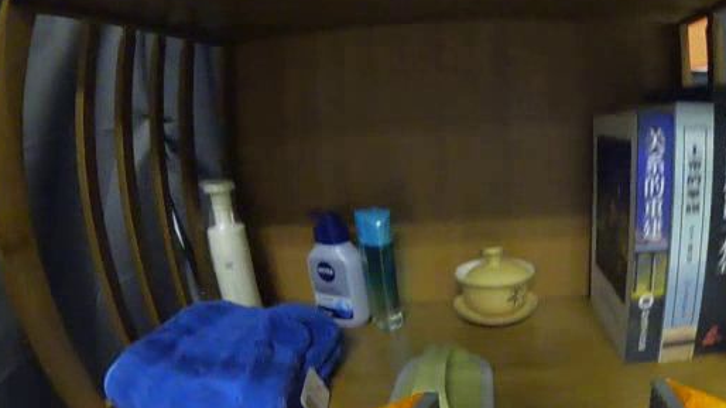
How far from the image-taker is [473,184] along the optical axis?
553 millimetres

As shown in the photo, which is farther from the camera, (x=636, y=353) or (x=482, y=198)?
(x=482, y=198)

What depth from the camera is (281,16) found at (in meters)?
0.488

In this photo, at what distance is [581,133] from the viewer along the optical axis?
497 mm

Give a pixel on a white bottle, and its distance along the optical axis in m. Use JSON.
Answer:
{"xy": [232, 244], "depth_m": 0.576}

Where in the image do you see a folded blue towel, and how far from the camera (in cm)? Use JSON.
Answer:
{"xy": [225, 373], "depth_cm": 34.0}

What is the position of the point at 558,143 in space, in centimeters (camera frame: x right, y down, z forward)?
(23.3, -8.6, 50.9)

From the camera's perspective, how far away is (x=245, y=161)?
651 mm

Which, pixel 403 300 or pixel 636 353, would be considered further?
pixel 403 300

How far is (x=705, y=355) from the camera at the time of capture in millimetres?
318

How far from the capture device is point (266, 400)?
317 millimetres

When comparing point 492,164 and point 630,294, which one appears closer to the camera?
point 630,294

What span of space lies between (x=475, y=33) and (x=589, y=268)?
1.234 feet

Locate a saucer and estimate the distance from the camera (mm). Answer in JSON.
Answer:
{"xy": [506, 319], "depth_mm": 489}

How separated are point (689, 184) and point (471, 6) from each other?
1.054ft

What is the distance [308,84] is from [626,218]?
44.4cm

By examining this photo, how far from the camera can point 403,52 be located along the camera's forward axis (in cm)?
54.9

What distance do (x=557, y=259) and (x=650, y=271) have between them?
220 mm

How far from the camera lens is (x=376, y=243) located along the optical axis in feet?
1.701

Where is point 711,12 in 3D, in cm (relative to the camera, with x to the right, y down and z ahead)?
(33.6, -23.8, 32.6)
